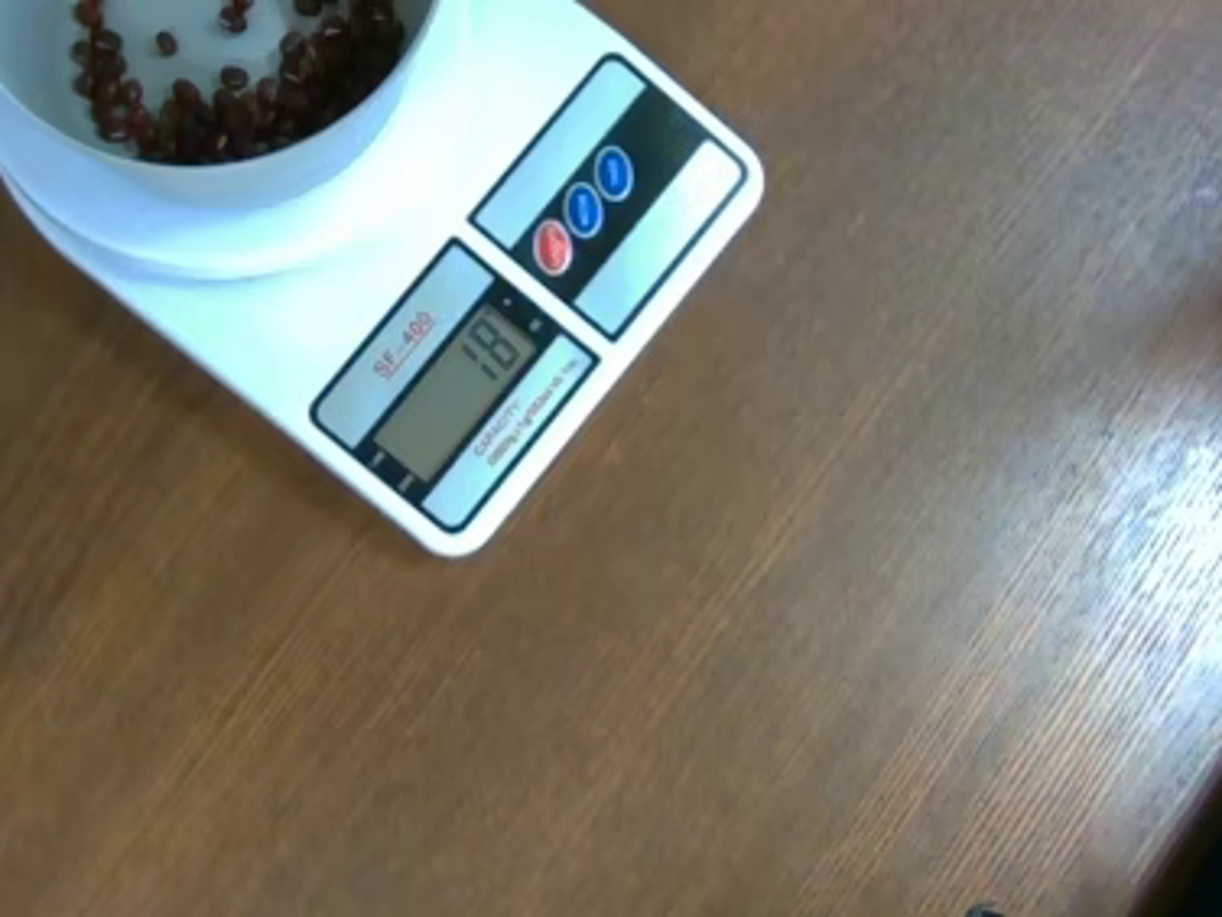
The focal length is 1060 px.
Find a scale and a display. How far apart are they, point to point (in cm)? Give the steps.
Scale: pixel (424, 307), depth ≈ 30.2 cm
Display: pixel (489, 356), depth ≈ 30.4 cm
Difference in the image plane ≈ 2.3 cm
Depth difference = 30.4 - 30.2 = 0.2 cm
Distance = √(difference in the image plane² + depth difference²) = √(2.3² + 0.2²) = 2.3 cm
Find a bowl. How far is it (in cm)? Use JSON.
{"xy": [11, 63], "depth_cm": 25.4}
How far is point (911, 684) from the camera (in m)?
0.313
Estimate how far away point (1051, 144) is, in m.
0.330
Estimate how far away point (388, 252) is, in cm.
30.1
